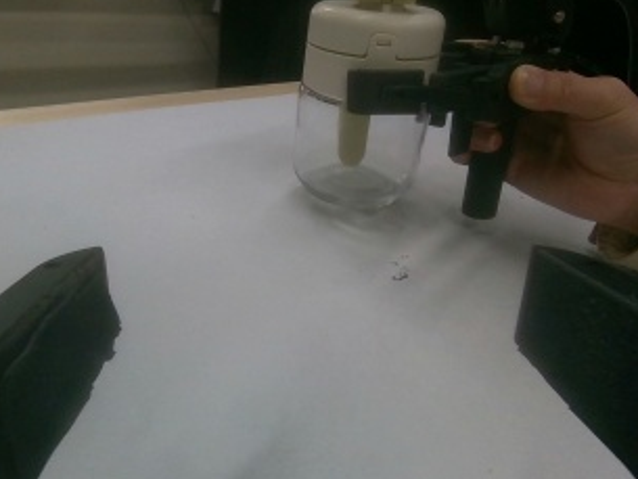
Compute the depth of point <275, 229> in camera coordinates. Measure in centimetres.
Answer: 28.7 centimetres
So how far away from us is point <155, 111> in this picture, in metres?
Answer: 0.418 metres
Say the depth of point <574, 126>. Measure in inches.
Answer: 10.7 inches
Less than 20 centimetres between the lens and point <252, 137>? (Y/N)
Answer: N
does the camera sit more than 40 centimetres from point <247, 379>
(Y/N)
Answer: N
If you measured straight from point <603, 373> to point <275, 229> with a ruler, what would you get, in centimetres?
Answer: 22.3 centimetres
